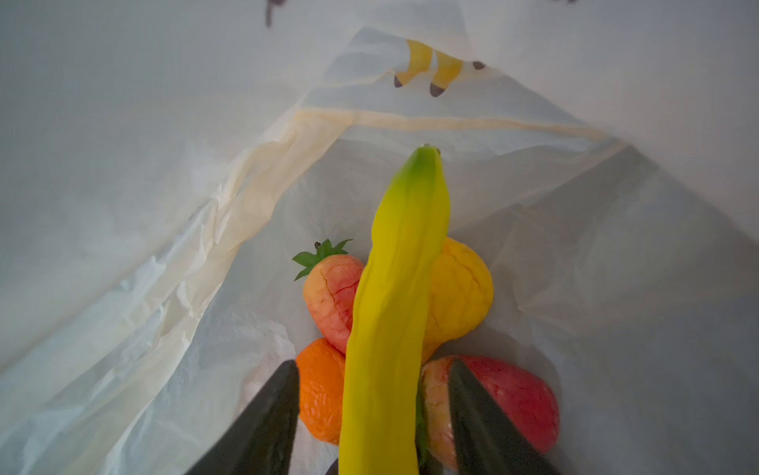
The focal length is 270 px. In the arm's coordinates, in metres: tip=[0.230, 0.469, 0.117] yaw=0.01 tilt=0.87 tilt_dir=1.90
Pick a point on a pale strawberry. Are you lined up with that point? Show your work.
Pale strawberry: at (332, 296)
Going straight down, the gripper lands at: (422, 354)
Gap right in the picture ~ -0.042 m
Gap up in the picture ~ 0.033 m
Picture right, in the arm's axes = (cos(yaw), sin(yaw)) = (cos(0.01), sin(0.01)) = (1.000, 0.010)
Picture up, in the arm's axes = (-sin(yaw), cos(yaw)) = (-0.010, 1.000)
Move = gap right * picture right + gap up * picture up = -0.042 * (1.000, 0.010) + 0.033 * (-0.010, 1.000) = (-0.042, 0.033) m
Goal = tip + move = (0.230, 0.469) + (-0.042, 0.033) = (0.188, 0.502) m
Distance to move = sqrt((-0.042)**2 + 0.033**2) = 0.053 m
Lined up (within 0.02 m)? 0.053 >= 0.02, so no
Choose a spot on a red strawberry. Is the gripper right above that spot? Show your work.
Red strawberry: at (517, 395)
Going straight down, the gripper lands at: (422, 354)
Gap right in the picture ~ 0.052 m
Gap up in the picture ~ -0.014 m
Picture right, in the arm's axes = (cos(yaw), sin(yaw)) = (cos(0.01), sin(0.01)) = (1.000, 0.010)
Picture up, in the arm's axes = (-sin(yaw), cos(yaw)) = (-0.010, 1.000)
Move = gap right * picture right + gap up * picture up = 0.052 * (1.000, 0.010) + (-0.014) * (-0.010, 1.000) = (0.052, -0.013) m
Goal = tip + move = (0.230, 0.469) + (0.052, -0.013) = (0.282, 0.456) m
Distance to move = sqrt(0.052**2 + (-0.013)**2) = 0.054 m
Lined up (within 0.02 m)? 0.054 >= 0.02, so no
